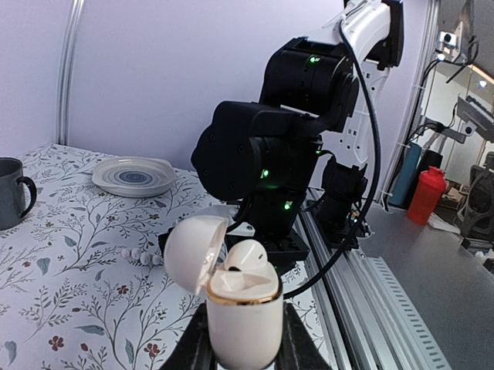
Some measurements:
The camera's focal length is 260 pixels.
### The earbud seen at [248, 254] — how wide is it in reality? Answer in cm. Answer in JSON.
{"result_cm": 1.4}

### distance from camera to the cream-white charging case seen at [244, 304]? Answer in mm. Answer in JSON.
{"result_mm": 61}

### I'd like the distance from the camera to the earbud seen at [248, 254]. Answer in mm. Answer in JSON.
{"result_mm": 86}

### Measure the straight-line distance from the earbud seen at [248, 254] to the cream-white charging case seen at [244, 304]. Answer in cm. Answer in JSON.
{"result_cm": 2.6}

